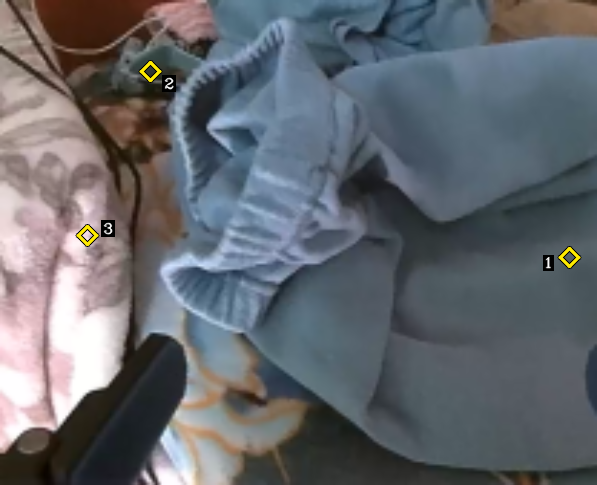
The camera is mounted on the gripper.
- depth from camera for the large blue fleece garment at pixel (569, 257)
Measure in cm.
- 19.4 cm
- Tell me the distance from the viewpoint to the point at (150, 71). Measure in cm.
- 37.0 cm
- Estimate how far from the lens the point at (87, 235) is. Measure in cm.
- 18.9 cm
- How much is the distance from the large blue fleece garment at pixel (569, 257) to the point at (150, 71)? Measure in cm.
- 33.8 cm
